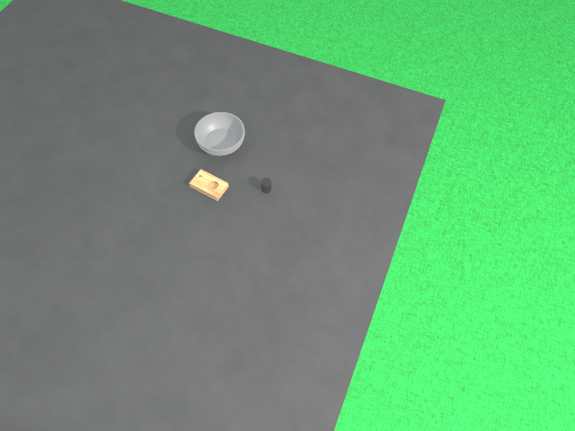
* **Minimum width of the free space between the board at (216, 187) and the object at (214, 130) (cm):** 4
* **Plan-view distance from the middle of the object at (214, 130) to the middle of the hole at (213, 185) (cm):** 12
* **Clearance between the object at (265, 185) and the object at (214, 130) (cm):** 10
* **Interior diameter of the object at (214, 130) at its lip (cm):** 10
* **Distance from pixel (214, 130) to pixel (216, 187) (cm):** 15
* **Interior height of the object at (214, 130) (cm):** 3
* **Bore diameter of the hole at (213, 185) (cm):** 2
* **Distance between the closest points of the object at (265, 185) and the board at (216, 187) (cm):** 7
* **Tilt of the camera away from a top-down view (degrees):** 31
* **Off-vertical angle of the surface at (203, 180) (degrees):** 89
